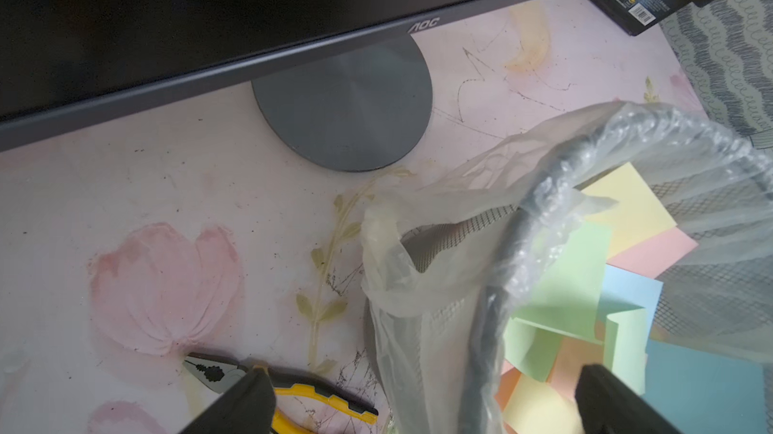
How far must you still advance to be level with the yellow sticky note seen at (638,218)?
A: 10.6 centimetres
B: 21.7 centimetres
Answer: A
How far must you still advance to be level with the pink sticky note seen at (648,258)?
A: 20.8 centimetres
B: 10.7 centimetres
C: 5.5 centimetres
D: 2.8 centimetres
Answer: B
How far must you still advance to be level with the blue sticky note seen at (706,390)?
A: 4.1 centimetres
B: 9.7 centimetres
C: 6.3 centimetres
D: 2.7 centimetres
Answer: C
